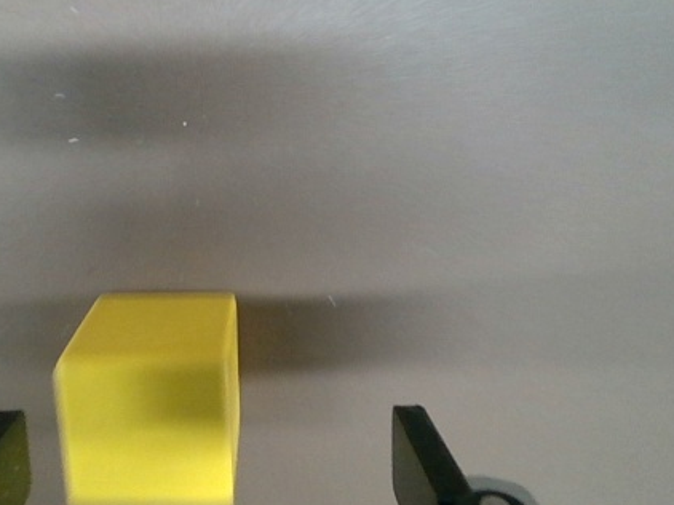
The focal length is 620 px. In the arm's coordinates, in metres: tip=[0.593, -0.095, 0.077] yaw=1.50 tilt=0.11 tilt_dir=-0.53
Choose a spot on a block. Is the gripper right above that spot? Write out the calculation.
Block: at (149, 403)
Where the gripper would land: (216, 388)
Error right in the picture ≈ -0.021 m
Error up in the picture ≈ -0.005 m
Picture right, in the arm's axes = (cos(yaw), sin(yaw)) = (cos(1.50), sin(1.50)) = (0.071, 0.997)
Picture up, in the arm's axes = (-sin(yaw), cos(yaw)) = (-0.997, 0.071)
Move = error right × picture right + error up × picture up = -0.021 × (0.071, 0.997) + (-0.005) × (-0.997, 0.071) = (0.003, -0.021) m
New position = tip + move = (0.593, -0.095) + (0.003, -0.021) = (0.596, -0.116) m
Distance to move = √(0.003² + (-0.021)²) = 0.021 m
Lined up (within 0.02 m)? 0.021 ≥ 0.02, so no
